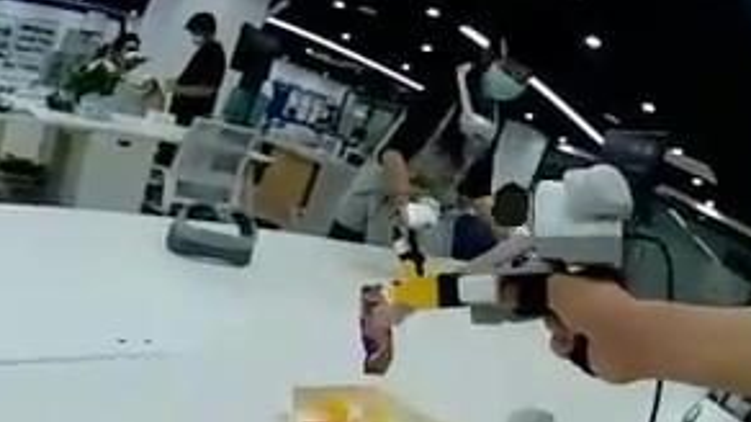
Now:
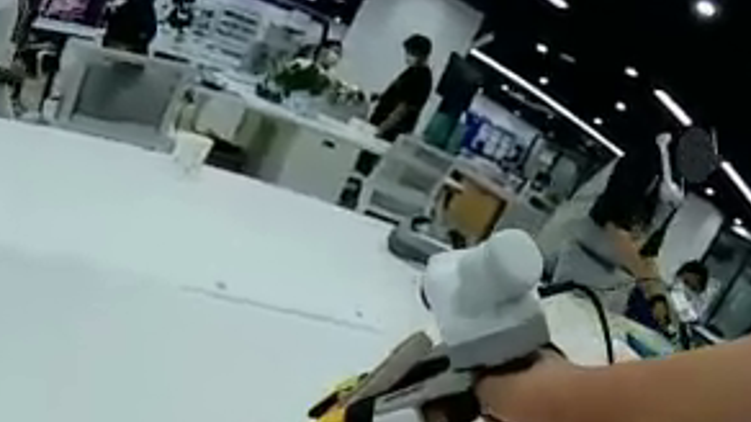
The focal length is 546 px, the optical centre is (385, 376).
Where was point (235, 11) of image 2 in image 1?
[32, 24]
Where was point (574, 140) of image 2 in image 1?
[385, 89]
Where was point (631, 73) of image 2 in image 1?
[433, 13]
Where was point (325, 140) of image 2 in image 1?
[120, 140]
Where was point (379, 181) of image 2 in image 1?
[181, 170]
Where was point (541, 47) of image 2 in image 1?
[338, 4]
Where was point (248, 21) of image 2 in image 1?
[45, 32]
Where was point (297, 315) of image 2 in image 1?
[47, 361]
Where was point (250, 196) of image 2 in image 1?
[14, 227]
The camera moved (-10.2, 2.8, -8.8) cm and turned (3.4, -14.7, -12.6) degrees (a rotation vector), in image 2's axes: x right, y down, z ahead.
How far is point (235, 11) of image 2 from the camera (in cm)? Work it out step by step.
Same point in image 1: (32, 24)
Lens distortion: too large to triangulate
Estimated depth ≈ 491.8 cm
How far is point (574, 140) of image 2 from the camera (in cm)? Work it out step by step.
Same point in image 1: (385, 89)
Lens distortion: too large to triangulate
Estimated depth ≈ 518.5 cm
